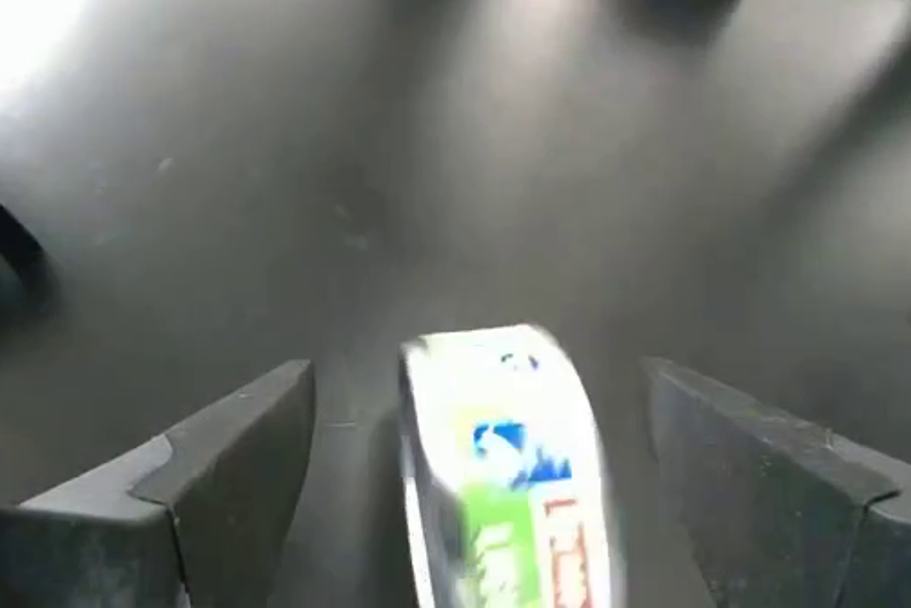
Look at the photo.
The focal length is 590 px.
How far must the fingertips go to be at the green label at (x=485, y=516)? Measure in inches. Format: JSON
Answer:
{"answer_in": 0.9}
